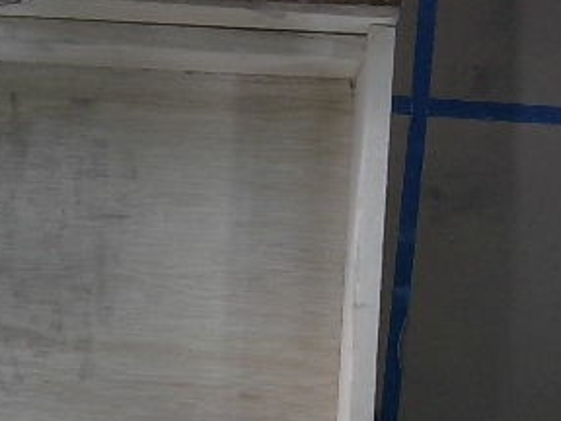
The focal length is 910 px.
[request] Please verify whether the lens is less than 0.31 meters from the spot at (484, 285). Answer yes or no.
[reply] No
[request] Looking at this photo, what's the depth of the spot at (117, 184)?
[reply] Somewhere near 0.387 meters.
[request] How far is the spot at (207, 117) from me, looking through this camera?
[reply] Approximately 0.390 meters.
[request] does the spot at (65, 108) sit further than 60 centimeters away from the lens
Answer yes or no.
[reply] No
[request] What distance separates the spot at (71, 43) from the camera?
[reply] I'd estimate 0.356 meters.
